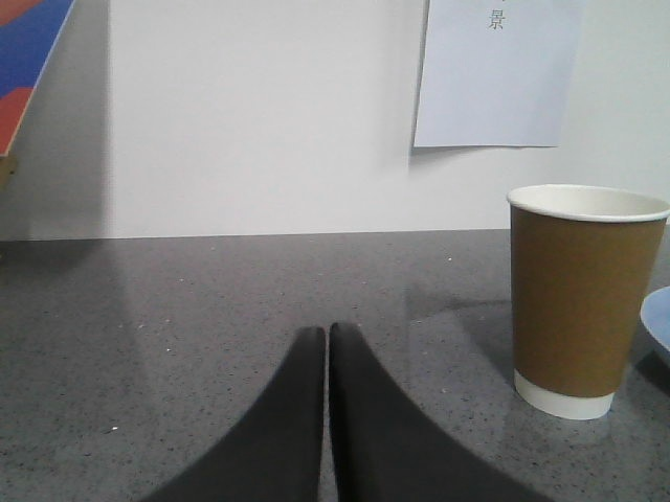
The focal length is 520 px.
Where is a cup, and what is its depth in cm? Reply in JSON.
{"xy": [580, 299], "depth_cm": 28.6}
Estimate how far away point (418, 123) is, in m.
0.646
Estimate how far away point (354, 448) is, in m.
0.072
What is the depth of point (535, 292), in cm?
30.6
